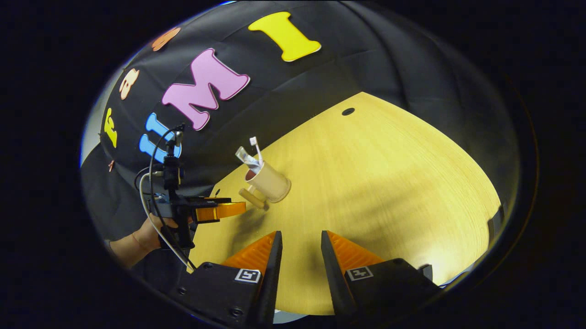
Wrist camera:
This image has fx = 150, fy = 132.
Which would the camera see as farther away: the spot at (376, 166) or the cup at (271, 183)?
Looks like the cup at (271, 183).
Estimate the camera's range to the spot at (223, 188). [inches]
Somewhere near 30.2 in.
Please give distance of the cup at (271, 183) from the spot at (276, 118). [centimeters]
My estimate is 38.9 cm.
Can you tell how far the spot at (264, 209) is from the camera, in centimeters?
I'd say 39.6 cm.
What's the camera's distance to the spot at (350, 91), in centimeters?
Estimated at 52.8 cm.
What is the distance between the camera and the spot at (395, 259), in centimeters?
Maybe 6.6 cm.
